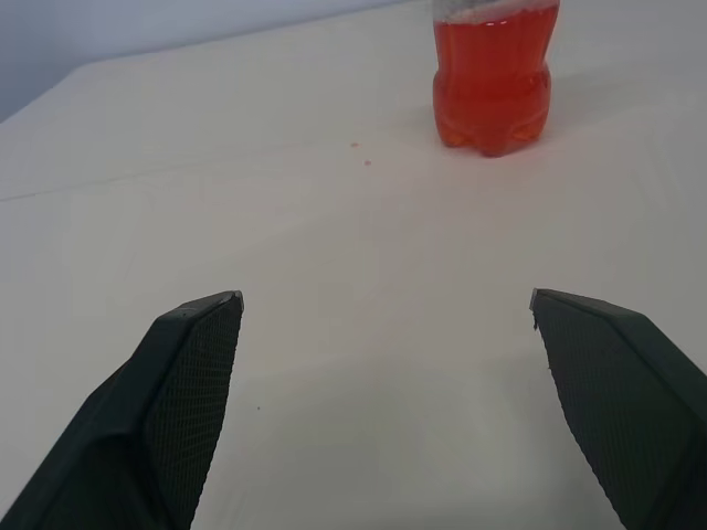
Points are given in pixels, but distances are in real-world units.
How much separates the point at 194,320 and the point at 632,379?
2.86 inches

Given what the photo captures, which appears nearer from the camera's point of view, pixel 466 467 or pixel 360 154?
pixel 466 467

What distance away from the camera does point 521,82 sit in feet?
0.713

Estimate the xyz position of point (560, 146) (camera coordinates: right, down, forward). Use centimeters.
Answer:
(11.2, -6.5, 23.3)

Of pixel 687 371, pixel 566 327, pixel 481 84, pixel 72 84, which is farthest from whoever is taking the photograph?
pixel 72 84

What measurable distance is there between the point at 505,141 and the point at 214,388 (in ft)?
0.677

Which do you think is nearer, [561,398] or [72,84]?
[561,398]

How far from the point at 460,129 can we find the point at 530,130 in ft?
0.126

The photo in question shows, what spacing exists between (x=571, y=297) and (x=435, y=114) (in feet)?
0.600

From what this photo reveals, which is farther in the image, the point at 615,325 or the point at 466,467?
the point at 466,467

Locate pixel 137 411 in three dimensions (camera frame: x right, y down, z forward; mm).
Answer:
(-29, 20, 59)

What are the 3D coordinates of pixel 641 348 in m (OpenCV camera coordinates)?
(0.045, 0.013, 0.068)

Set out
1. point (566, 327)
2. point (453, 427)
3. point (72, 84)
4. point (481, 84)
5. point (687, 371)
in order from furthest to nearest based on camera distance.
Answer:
point (72, 84) > point (481, 84) > point (453, 427) > point (566, 327) > point (687, 371)

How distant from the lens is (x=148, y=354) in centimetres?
6.7

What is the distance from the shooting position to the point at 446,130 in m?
0.245

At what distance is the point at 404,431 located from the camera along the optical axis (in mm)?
124

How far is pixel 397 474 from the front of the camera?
4.52 inches

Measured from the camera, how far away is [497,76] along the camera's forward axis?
0.214m

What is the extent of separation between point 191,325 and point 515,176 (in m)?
0.192

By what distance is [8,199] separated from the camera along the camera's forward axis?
0.303 meters

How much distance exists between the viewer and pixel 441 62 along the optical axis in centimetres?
22.6

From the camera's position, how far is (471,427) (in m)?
0.121

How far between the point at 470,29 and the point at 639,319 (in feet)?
0.574
